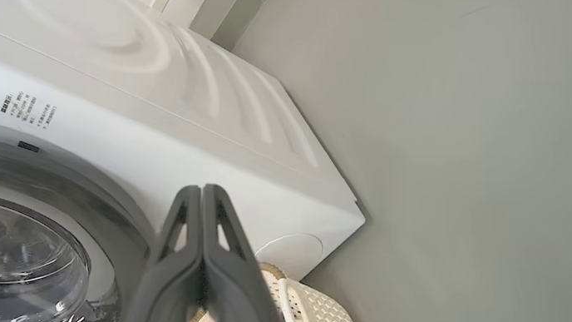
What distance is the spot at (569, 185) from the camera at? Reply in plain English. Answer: The range from the camera to the spot at (569, 185) is 47.8 cm.
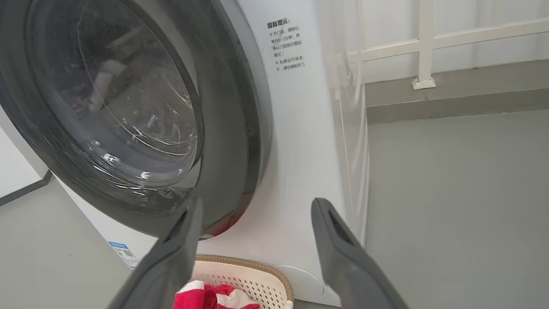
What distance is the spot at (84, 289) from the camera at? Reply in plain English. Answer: The range from the camera to the spot at (84, 289) is 73.3 cm.
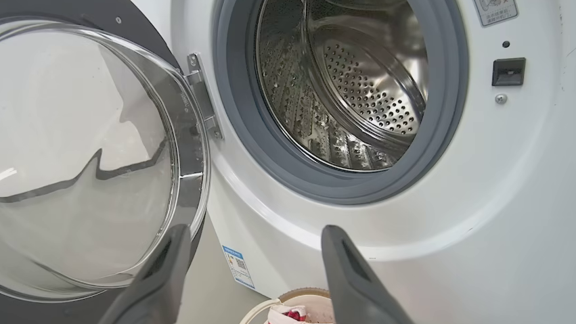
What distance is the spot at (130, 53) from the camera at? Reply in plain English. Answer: The range from the camera to the spot at (130, 53) is 42.8 cm.
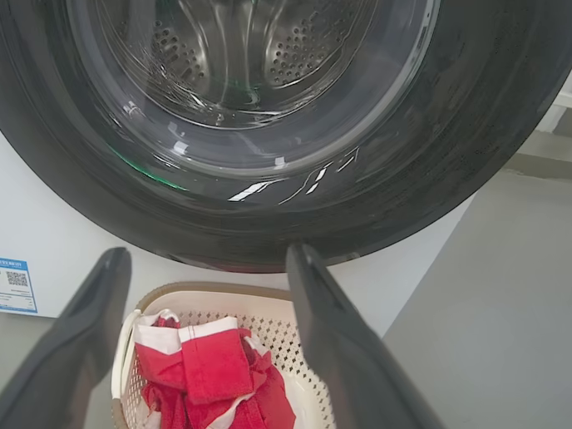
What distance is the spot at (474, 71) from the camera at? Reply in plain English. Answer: The range from the camera to the spot at (474, 71) is 40.8 cm.
